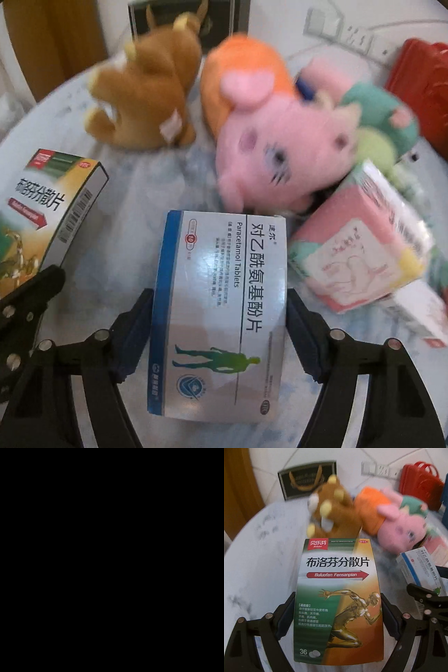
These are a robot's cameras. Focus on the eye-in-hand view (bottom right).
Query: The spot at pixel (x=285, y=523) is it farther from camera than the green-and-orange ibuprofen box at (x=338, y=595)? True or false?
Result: True.
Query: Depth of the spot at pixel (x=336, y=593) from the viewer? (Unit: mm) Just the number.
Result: 95
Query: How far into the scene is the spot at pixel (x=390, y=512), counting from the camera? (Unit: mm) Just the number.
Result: 182
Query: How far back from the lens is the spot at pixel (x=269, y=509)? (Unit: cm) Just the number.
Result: 43.3
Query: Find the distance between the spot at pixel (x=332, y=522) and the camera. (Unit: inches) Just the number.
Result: 7.1
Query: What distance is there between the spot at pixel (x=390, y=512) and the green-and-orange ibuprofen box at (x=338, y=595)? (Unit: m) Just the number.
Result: 0.187
